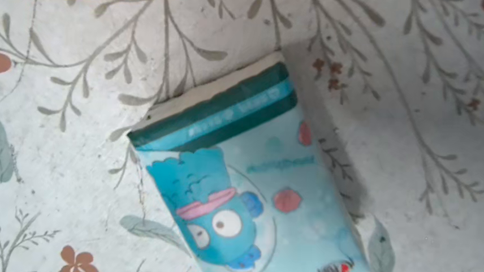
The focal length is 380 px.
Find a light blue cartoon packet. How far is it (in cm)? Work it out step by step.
Location: (226, 147)
Opposite edges: (177, 225), (322, 162)
Size in pixels = sqrt((322 - 177)^2 + (225 - 162)^2) = 158 px
Physical size ≈ 4.9 cm
Distance = focal length * physical size / size in pixels = 380 * 4.9 / 158 = 11.8 cm
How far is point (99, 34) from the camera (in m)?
0.13
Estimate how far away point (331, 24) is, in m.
0.13
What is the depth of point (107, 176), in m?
0.15
